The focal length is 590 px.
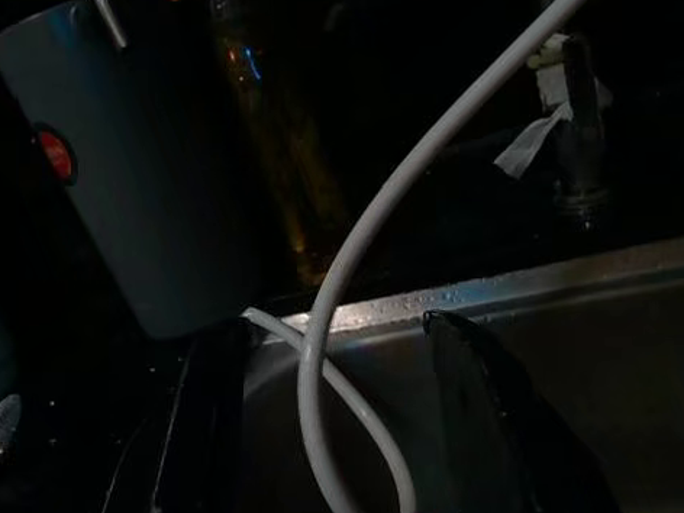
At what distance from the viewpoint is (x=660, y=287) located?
0.374 metres

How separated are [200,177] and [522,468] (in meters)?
0.379

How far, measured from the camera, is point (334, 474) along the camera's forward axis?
0.271 metres

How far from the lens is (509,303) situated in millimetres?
395

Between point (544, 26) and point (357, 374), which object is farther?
point (357, 374)

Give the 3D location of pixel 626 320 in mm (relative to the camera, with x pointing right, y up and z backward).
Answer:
(177, -40, -382)

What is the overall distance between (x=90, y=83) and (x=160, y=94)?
0.045 metres

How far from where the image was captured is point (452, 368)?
0.323ft

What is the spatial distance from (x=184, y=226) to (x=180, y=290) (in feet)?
0.163

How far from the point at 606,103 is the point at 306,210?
20.8cm

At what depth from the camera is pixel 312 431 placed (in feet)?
0.897

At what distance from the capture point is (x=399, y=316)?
41.8cm

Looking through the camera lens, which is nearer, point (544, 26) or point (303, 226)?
point (544, 26)

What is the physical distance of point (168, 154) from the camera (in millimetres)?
400

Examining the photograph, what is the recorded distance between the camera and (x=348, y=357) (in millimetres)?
420

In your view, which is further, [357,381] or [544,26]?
[357,381]

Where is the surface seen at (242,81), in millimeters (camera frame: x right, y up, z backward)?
(-69, 121, -401)

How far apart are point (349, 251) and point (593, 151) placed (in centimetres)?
18.2

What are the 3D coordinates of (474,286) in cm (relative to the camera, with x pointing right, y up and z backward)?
(8.9, -2.0, -40.8)

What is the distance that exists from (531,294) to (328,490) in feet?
0.642

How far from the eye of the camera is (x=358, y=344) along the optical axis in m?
0.420
